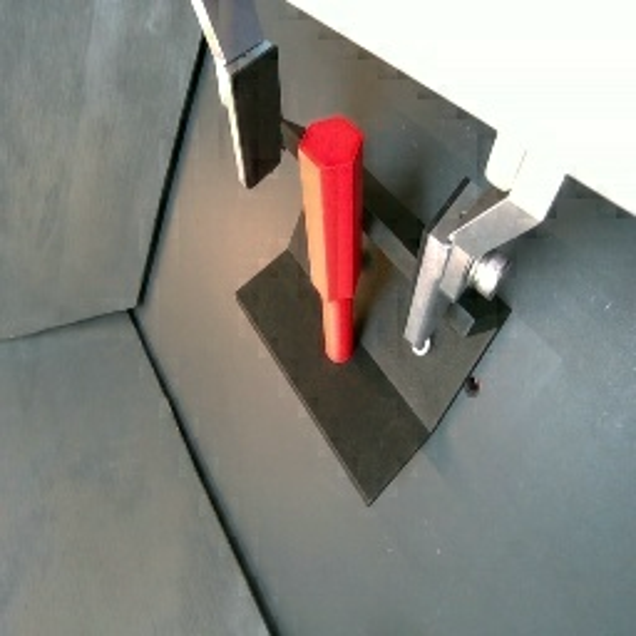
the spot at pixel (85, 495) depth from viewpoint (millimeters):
331
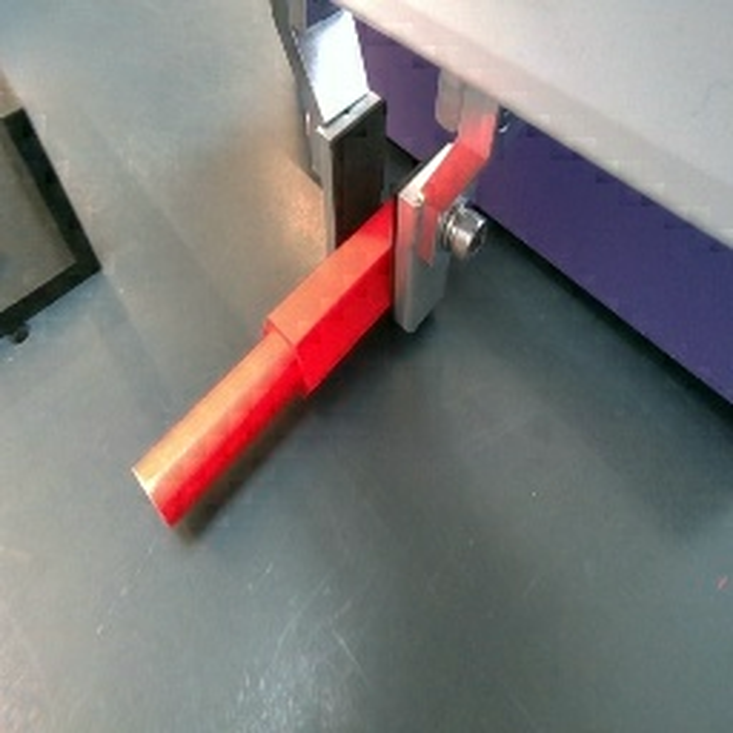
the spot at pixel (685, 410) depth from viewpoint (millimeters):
135
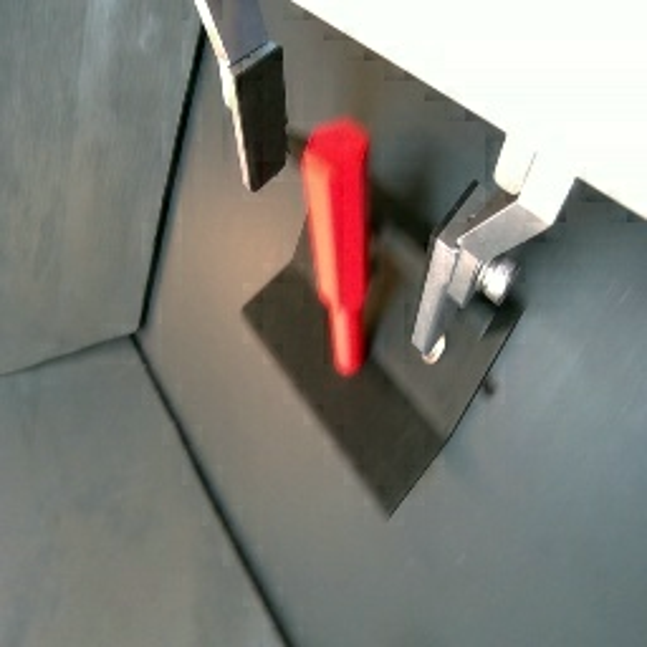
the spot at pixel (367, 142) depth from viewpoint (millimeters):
131
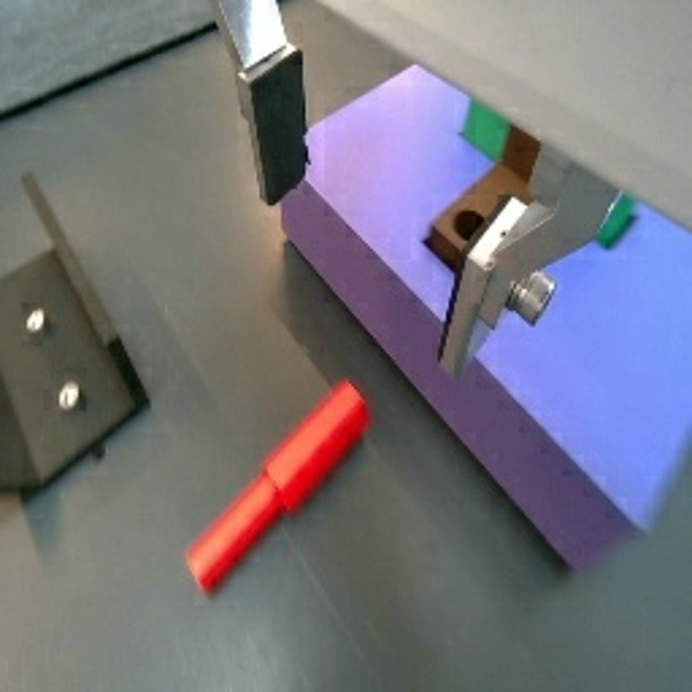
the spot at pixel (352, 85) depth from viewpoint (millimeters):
392
